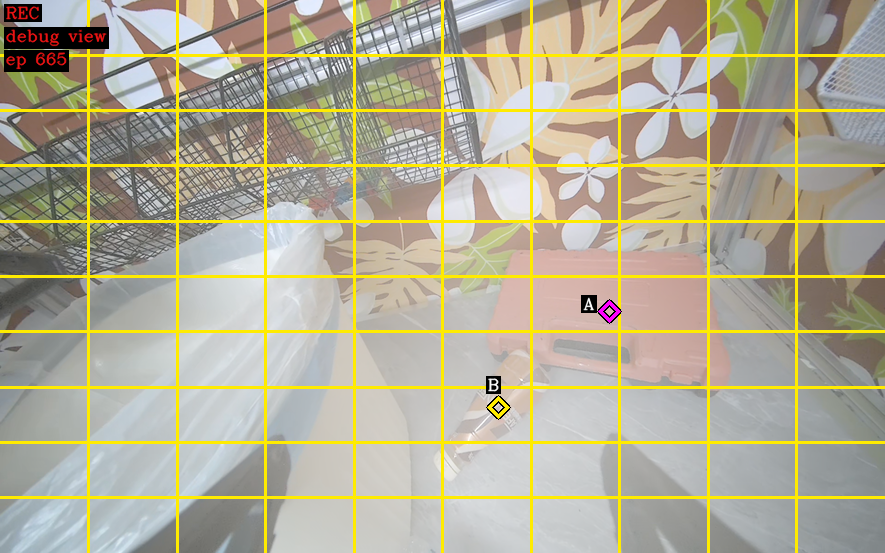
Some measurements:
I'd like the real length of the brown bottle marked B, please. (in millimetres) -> 165 mm.
